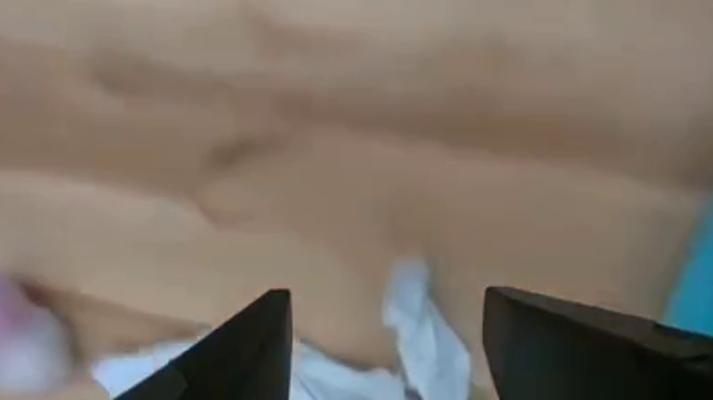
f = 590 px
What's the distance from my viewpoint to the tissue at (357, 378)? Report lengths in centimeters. Around 23.0 cm.
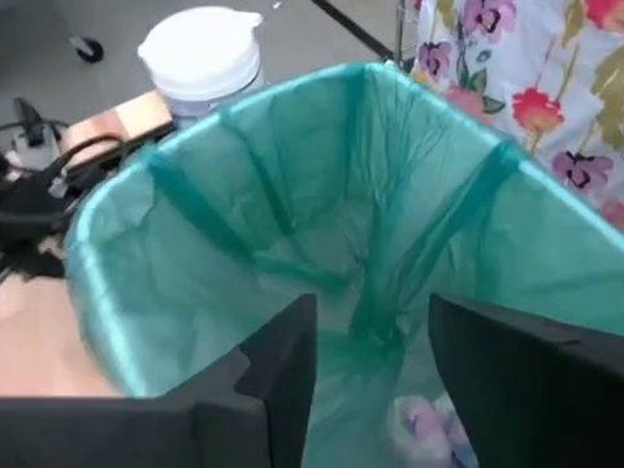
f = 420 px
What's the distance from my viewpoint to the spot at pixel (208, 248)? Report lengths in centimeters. Around 25.7 cm.
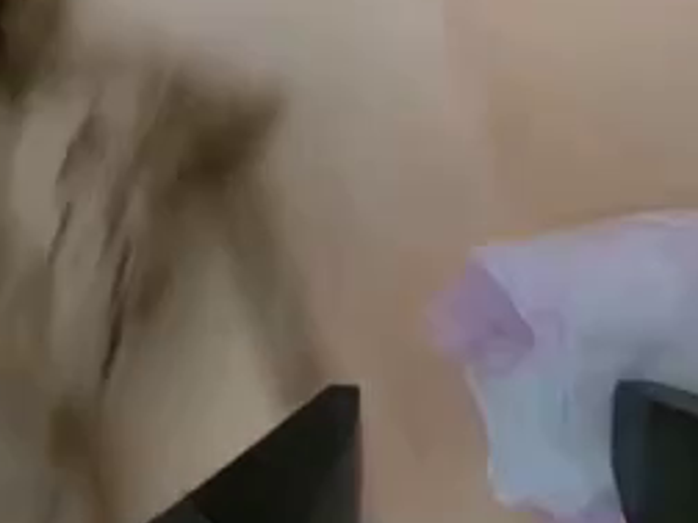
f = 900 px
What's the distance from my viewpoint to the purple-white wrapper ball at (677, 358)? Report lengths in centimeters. Around 11.9 cm.
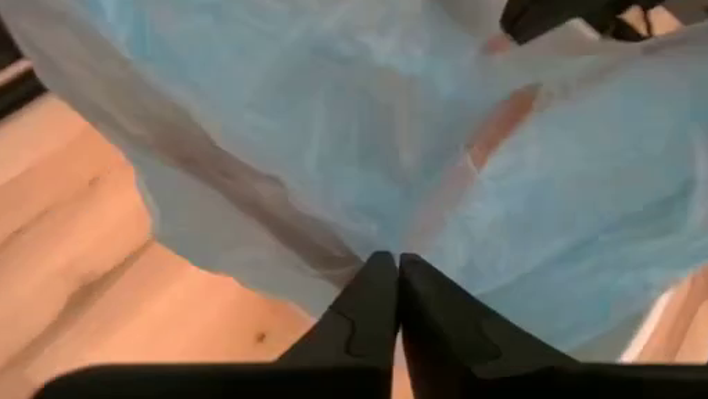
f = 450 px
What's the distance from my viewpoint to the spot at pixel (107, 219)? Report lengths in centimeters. Around 41.9 cm.
